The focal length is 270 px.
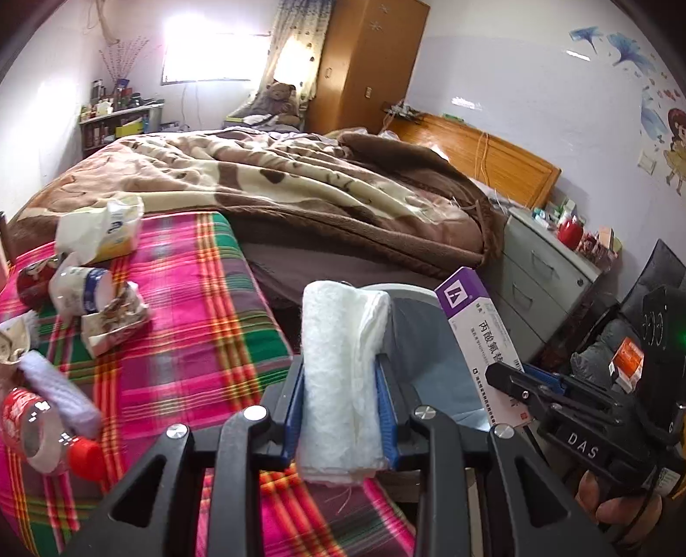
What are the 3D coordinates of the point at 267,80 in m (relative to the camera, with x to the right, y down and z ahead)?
(-0.661, -1.803, 1.847)

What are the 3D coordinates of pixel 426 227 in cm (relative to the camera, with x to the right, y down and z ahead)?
(23.7, -14.7, 72.6)

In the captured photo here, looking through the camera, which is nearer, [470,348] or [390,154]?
[470,348]

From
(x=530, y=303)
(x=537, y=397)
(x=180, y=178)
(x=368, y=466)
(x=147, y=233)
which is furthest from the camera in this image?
(x=530, y=303)

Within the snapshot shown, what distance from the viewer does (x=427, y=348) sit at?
366 mm

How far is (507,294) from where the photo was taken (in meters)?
0.833

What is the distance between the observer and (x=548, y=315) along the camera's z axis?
0.688 meters

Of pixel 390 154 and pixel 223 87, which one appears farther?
pixel 223 87

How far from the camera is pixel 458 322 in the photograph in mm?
187

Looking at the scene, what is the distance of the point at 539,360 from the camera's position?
0.831 m

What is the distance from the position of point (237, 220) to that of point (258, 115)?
2.120 meters

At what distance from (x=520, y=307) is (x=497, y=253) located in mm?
217

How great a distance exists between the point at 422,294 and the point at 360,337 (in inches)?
9.85

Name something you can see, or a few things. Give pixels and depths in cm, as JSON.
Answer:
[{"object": "wad", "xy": [338, 377], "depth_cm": 10.0}]

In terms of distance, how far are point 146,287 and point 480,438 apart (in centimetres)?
32.2

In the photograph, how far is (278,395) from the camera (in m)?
0.087

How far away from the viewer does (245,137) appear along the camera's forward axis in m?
1.272

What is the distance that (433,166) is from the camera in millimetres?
1011
